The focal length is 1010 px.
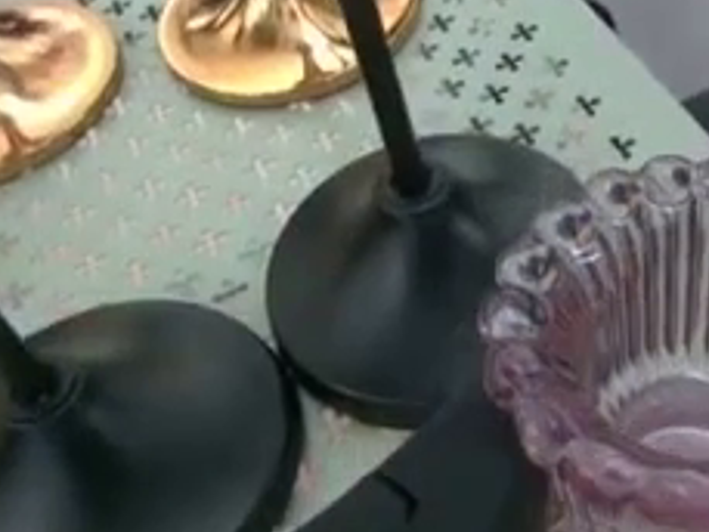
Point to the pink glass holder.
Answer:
[707, 403]

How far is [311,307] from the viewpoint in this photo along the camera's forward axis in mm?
193

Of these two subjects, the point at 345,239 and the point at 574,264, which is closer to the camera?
the point at 574,264

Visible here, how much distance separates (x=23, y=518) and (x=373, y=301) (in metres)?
0.066

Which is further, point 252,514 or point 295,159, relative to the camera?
point 295,159

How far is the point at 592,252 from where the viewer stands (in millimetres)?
98

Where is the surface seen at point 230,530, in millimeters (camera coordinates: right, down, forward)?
(-19, 43, 176)

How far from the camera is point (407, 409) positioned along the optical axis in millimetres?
180

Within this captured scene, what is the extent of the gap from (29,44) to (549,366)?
0.210 metres

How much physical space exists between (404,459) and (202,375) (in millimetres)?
114

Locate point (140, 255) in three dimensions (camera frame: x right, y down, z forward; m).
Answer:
(-0.043, -0.003, 0.226)

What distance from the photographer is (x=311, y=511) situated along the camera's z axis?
17.9 cm

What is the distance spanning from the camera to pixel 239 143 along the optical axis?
24.1cm

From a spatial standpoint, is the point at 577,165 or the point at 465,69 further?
the point at 465,69

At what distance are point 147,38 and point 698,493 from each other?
0.226 meters

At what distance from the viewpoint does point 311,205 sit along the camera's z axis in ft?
0.684

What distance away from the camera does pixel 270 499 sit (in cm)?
17.9

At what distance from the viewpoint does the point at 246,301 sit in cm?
21.1
